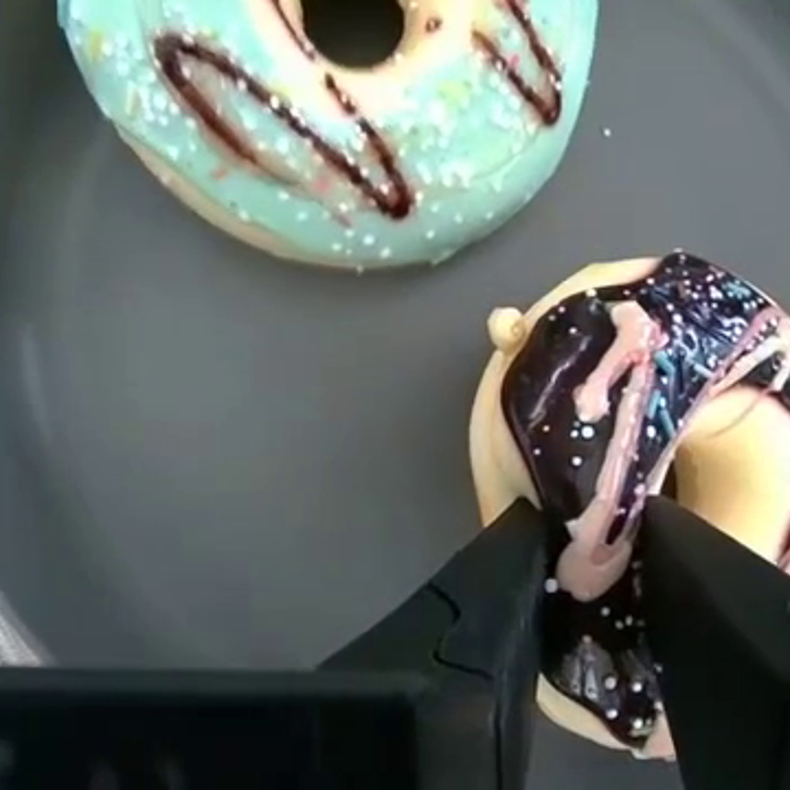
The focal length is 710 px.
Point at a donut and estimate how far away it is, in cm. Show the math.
Location: (356, 165)
Edge pixels: (121, 134), (569, 134)
Span in the image = 569 - 121 = 448 px
Physical span ≈ 7.0 cm
Distance from the camera = focal length × physical span / span in the image = 710 × 7.0 / 448 = 11.1 cm
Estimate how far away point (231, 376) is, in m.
0.130
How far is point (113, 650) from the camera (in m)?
0.115
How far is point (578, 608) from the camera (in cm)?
9.4
